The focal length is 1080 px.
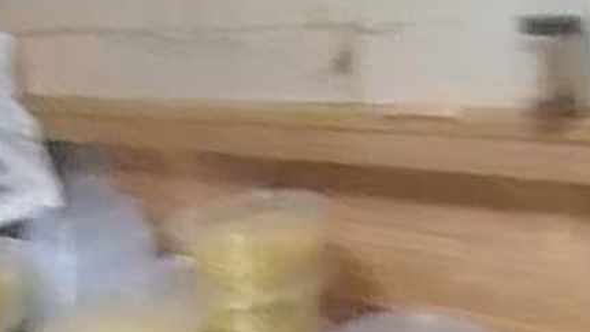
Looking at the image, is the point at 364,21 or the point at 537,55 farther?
the point at 364,21

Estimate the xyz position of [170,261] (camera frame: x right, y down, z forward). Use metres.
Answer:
(-0.163, 0.125, 1.411)

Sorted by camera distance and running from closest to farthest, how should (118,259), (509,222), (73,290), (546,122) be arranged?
(546,122)
(509,222)
(73,290)
(118,259)

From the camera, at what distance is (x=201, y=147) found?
4.656ft

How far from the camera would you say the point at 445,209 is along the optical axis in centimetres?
116.7

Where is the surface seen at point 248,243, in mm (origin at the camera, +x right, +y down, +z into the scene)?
(-47, 78, 1085)

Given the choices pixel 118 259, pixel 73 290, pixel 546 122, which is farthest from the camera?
pixel 118 259

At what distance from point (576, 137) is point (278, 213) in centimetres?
41.3

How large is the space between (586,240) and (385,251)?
0.824 feet

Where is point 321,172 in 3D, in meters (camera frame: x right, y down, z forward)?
(0.030, 0.007, 1.235)

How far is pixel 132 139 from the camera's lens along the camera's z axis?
4.947ft

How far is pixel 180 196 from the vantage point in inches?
56.73

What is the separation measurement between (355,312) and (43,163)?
546mm

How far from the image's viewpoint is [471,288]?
1229 mm

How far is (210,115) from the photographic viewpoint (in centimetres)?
140.4

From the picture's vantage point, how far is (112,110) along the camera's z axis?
151.4cm

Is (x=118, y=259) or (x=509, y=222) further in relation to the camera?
(x=118, y=259)

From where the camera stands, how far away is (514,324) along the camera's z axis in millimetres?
1186

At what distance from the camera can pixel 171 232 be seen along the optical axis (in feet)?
4.67

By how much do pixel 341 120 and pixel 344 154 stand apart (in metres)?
0.05

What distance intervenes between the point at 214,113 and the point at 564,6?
53.6 centimetres

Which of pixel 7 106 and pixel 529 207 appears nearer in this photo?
pixel 529 207

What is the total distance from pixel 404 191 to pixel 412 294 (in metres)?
0.16
